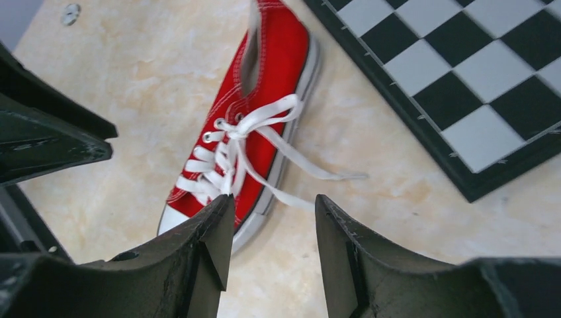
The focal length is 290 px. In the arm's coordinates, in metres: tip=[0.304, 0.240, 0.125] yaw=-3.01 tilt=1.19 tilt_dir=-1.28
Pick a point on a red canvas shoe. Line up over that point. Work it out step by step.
Red canvas shoe: pixel (242, 148)
Where the gripper would land: (320, 218)
Error right in the picture ≈ -0.051 m
Error up in the picture ≈ 0.053 m
Picture right, in the arm's axes = (cos(yaw), sin(yaw)) = (cos(-3.01), sin(-3.01)) = (-0.991, -0.131)
Picture up, in the arm's axes = (-sin(yaw), cos(yaw)) = (0.131, -0.991)
Move = error right × picture right + error up × picture up = -0.051 × (-0.991, -0.131) + 0.053 × (0.131, -0.991) = (0.057, -0.046) m
New position = tip + move = (0.304, 0.240) + (0.057, -0.046) = (0.361, 0.194) m
Distance to move = √(0.057² + (-0.046)²) = 0.073 m
Lined up before the move (within 0.02 m)? 0.073 ≥ 0.02, so no
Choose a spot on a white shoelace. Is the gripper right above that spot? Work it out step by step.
White shoelace: pixel (213, 185)
Where the gripper would land: (320, 218)
Error right in the picture ≈ -0.083 m
Error up in the picture ≈ 0.027 m
Picture right, in the arm's axes = (cos(yaw), sin(yaw)) = (cos(-3.01), sin(-3.01)) = (-0.991, -0.131)
Picture up, in the arm's axes = (-sin(yaw), cos(yaw)) = (0.131, -0.991)
Move = error right × picture right + error up × picture up = -0.083 × (-0.991, -0.131) + 0.027 × (0.131, -0.991) = (0.086, -0.016) m
New position = tip + move = (0.304, 0.240) + (0.086, -0.016) = (0.390, 0.224) m
Distance to move = √(0.086² + (-0.016)²) = 0.087 m
Lined up (within 0.02 m)? 0.087 ≥ 0.02, so no
